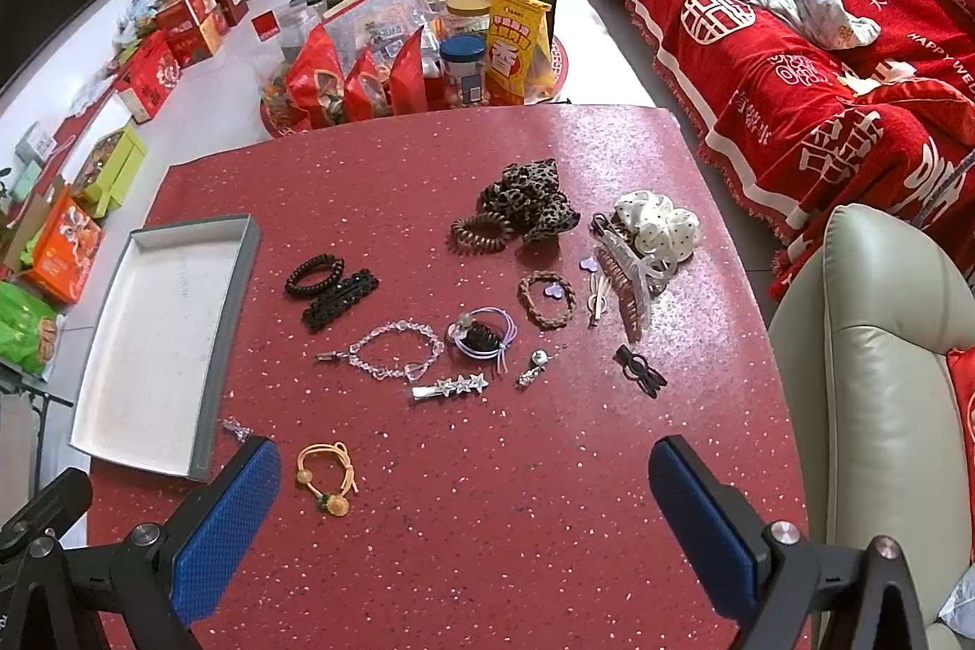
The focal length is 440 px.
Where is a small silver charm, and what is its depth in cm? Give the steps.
Position in the image: (465, 384)
Opposite edges: (412, 392), (488, 381)
Apparent span = sqrt((488 - 412)^2 + (392 - 381)^2) = 77 px
Actual span ≈ 6.5 cm
Distance = focal length * actual span / apparent span = 440 * 6.5 / 77 = 37.1 cm
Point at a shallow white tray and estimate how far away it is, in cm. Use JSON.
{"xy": [149, 394], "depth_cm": 38.0}
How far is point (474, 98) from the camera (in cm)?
79.2
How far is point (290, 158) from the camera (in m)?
0.52
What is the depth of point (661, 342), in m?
0.38
